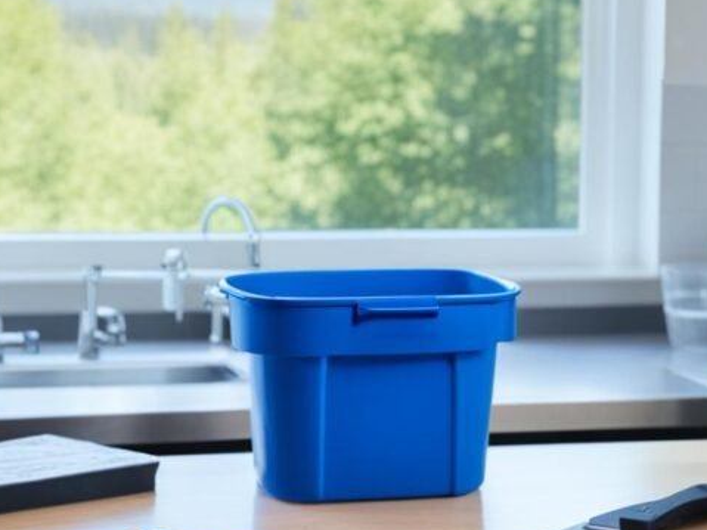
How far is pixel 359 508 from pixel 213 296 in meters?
1.42

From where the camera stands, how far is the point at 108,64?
3.32 metres

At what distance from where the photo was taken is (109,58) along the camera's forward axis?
3324 millimetres

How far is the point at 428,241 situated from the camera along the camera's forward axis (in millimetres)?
3407

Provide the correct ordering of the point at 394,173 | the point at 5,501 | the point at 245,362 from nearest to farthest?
the point at 5,501 < the point at 245,362 < the point at 394,173

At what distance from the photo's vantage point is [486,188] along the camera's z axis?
3.46 meters

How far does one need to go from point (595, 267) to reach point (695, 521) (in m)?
1.91

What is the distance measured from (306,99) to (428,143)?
0.88ft

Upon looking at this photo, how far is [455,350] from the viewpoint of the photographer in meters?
1.63

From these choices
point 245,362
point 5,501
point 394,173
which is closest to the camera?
point 5,501

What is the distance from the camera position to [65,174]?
332 cm

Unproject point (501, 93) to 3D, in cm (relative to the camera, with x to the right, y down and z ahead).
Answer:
(31, -36, 344)

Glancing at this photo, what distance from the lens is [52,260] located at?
130 inches

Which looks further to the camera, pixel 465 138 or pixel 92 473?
pixel 465 138

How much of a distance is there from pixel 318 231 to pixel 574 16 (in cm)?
70

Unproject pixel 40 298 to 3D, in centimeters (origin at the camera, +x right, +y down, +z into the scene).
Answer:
(-60, 7, 316)

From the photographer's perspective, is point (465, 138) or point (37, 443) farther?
point (465, 138)

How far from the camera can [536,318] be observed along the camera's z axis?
3306mm

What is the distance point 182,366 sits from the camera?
2.98 metres

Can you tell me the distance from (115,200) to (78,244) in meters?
0.12

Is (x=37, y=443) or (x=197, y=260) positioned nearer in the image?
(x=37, y=443)

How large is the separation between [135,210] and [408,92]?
61 centimetres

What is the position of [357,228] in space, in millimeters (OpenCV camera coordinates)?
(9, -76, 3413)
